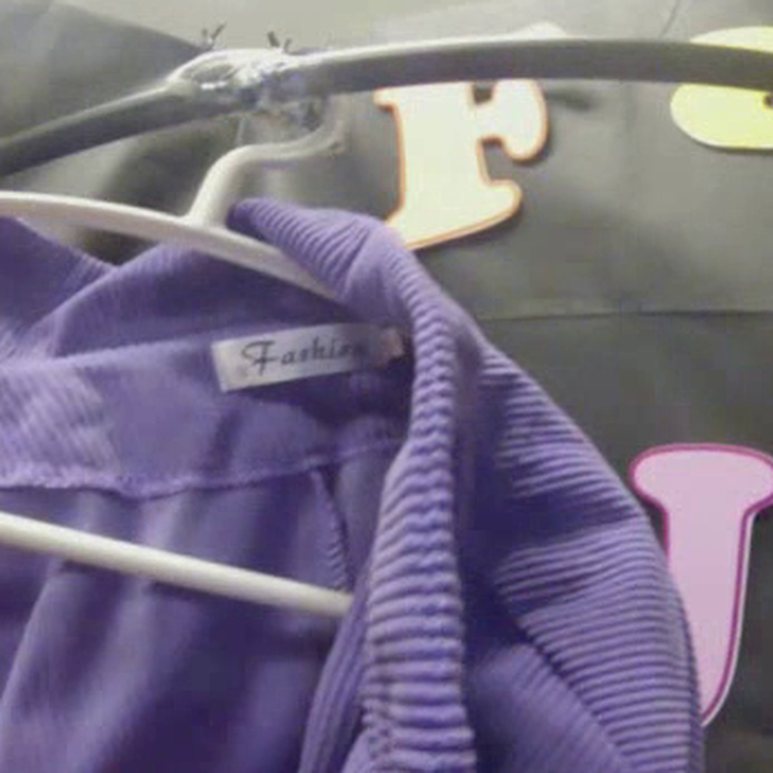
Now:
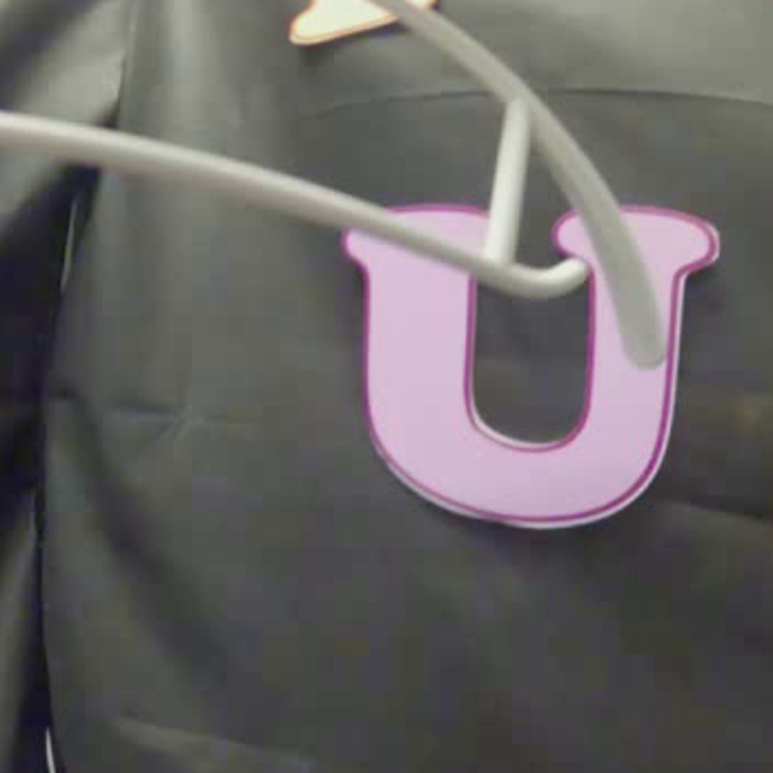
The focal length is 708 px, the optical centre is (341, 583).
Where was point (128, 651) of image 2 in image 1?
out of view
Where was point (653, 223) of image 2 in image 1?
[724, 462]
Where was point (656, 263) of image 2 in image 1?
[725, 505]
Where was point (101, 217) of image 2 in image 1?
hidden
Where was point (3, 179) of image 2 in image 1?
hidden
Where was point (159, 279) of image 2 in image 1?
hidden
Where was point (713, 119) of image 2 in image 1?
out of view
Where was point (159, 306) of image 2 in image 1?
hidden
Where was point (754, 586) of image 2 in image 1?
out of view
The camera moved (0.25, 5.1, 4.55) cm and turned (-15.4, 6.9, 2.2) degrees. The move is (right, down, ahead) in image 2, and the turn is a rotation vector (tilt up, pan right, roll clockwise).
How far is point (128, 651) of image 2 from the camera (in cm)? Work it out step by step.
Match in image 1: out of view, so can't triangulate
Depth by eye ≈ 65.7 cm
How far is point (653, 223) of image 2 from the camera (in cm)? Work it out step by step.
Match in image 1: (724, 462)
Lens distortion: too large to triangulate
Depth by eye ≈ 42.4 cm
